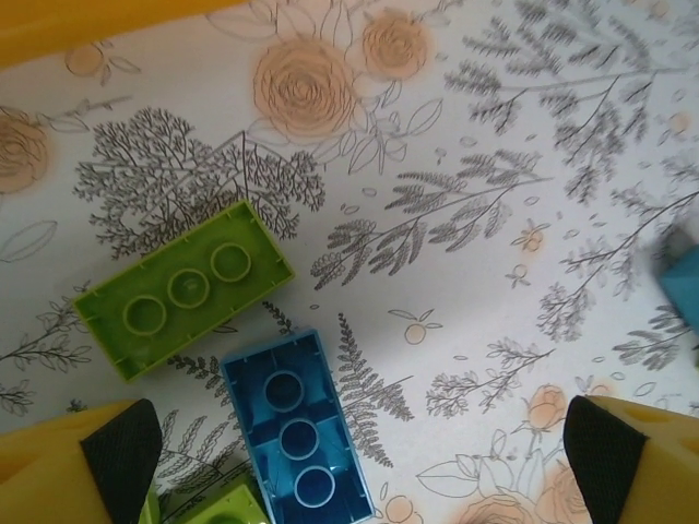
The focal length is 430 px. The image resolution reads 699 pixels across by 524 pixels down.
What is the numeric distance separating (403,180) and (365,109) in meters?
0.032

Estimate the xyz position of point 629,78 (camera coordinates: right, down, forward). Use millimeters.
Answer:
(127, -85, 193)

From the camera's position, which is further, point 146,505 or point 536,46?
point 536,46

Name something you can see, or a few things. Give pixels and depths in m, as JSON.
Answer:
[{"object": "upturned blue brick", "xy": [295, 431], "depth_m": 0.136}, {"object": "upturned lime brick", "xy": [180, 289], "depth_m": 0.141}]

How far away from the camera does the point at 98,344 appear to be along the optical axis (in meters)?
0.132

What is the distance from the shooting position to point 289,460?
139 mm

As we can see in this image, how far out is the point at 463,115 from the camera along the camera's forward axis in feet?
0.577

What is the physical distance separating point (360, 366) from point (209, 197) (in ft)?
0.277

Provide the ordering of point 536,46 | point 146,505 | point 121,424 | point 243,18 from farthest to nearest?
1. point 536,46
2. point 243,18
3. point 146,505
4. point 121,424

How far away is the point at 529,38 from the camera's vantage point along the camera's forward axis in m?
0.184

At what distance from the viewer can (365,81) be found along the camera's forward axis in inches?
6.64

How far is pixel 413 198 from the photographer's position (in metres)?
0.170

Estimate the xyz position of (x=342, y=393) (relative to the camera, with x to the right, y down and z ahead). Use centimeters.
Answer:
(-0.4, 4.9, 16.0)

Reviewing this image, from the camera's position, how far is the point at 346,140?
0.544 ft

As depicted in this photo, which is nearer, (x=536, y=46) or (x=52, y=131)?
(x=52, y=131)

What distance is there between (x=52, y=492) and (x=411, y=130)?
15.5cm

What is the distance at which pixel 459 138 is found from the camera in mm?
175

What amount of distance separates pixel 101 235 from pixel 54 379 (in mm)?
51
